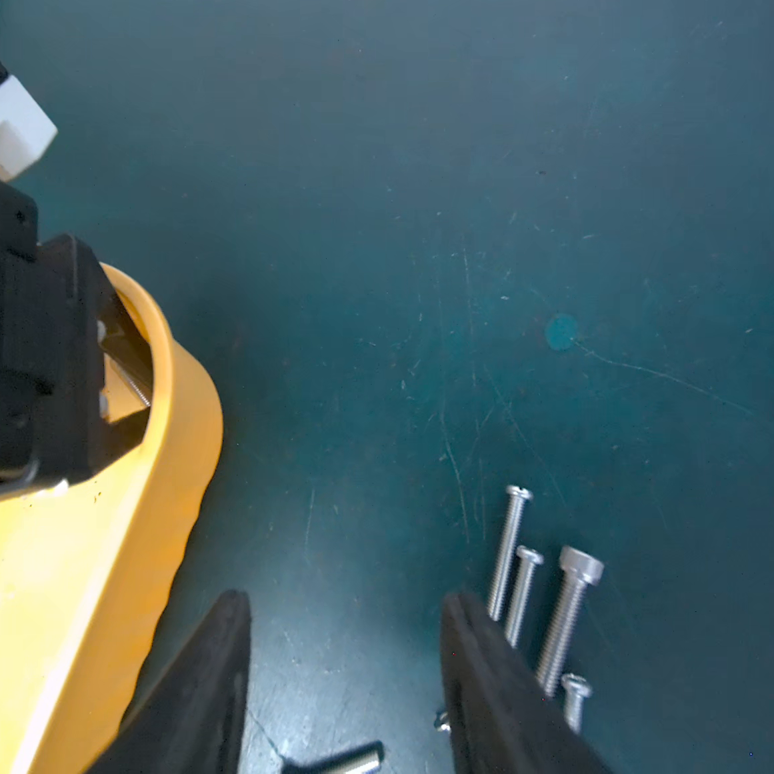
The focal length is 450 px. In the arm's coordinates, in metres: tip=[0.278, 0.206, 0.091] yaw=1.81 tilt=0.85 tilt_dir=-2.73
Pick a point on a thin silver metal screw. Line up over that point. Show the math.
Thin silver metal screw: at (528, 559)
Where the gripper would land: (365, 595)
Gap right in the image ≈ 0.059 m
Gap up in the image ≈ 0.013 m
Image right, in the arm's axes = (cos(yaw), sin(yaw)) = (cos(1.81), sin(1.81)) = (-0.237, 0.972)
Image up, in the arm's axes = (-sin(yaw), cos(yaw)) = (-0.972, -0.237)
Move = gap right × image right + gap up × image up = 0.059 × (-0.237, 0.972) + 0.013 × (-0.972, -0.237) = (-0.027, 0.054) m
Goal = tip + move = (0.278, 0.206) + (-0.027, 0.054) = (0.251, 0.260) m
Length of the move = √((-0.027)² + 0.054²) = 0.060 m
Lined up before moving (within 0.02 m)? 0.060 ≥ 0.02, so no
